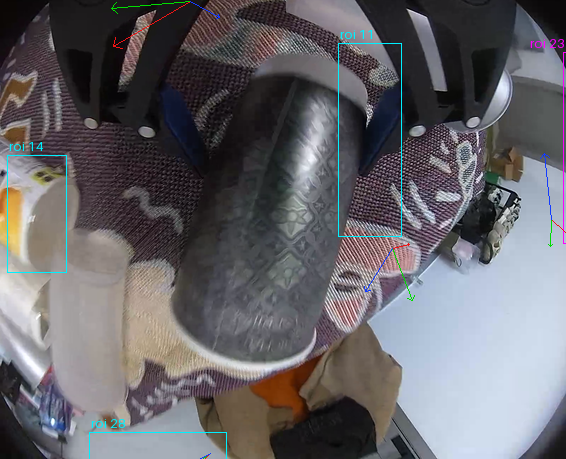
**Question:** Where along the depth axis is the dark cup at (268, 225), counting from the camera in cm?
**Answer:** 7.9

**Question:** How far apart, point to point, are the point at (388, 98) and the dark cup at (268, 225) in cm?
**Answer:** 7.2

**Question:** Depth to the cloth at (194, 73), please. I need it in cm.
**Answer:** 9.9

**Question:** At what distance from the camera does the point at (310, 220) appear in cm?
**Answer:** 7.8

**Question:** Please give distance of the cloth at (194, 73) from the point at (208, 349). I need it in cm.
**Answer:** 15.1

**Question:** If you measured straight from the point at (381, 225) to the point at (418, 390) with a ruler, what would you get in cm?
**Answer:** 112.5

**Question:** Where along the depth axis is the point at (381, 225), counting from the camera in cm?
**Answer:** 16.2

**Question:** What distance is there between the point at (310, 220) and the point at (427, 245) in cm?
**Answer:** 14.8

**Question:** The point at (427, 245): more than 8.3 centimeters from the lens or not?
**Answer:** Yes

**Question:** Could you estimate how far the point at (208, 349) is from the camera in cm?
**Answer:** 7.9

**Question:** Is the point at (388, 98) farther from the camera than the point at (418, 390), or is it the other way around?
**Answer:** point at (418, 390)

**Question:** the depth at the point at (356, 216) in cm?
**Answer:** 16.0

